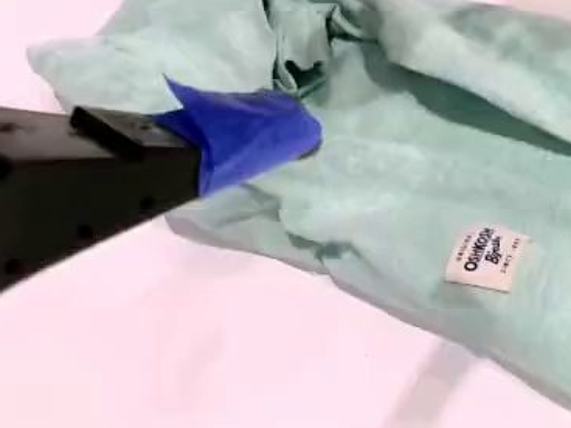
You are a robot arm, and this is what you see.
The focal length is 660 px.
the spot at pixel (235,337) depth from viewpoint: 0.244 m
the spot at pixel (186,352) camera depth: 0.254 m
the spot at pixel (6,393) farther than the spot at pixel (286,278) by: 0.061 m
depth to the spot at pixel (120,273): 0.279 m
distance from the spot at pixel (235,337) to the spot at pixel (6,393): 0.110 m
